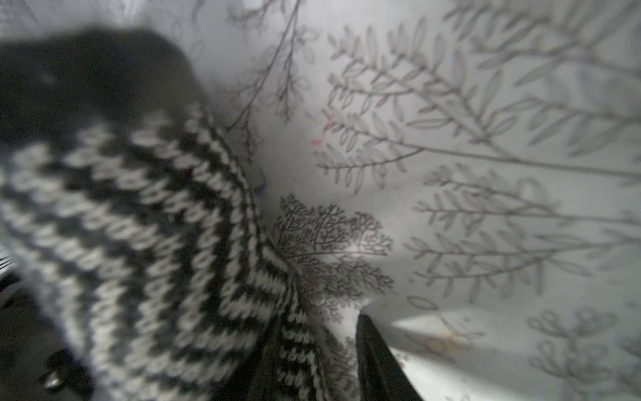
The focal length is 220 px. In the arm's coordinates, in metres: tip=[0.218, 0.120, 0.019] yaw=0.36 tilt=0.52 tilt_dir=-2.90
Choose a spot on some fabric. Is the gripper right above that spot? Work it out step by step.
Fabric: pixel (452, 212)
Going straight down, the gripper lands at: (329, 310)
Gap right in the picture ≈ 0.037 m
Gap up in the picture ≈ 0.056 m
Picture right, in the arm's axes = (cos(yaw), sin(yaw)) = (cos(0.36), sin(0.36)) = (0.936, 0.352)
Picture up, in the arm's axes = (-sin(yaw), cos(yaw)) = (-0.352, 0.936)
Move = gap right × picture right + gap up × picture up = 0.037 × (0.936, 0.352) + 0.056 × (-0.352, 0.936) = (0.015, 0.065) m
Target = tip + move = (0.218, 0.120) + (0.015, 0.065) = (0.233, 0.185) m
Distance to move = √(0.015² + 0.065²) = 0.067 m
Lined up (within 0.02 m)? 0.067 ≥ 0.02, so no
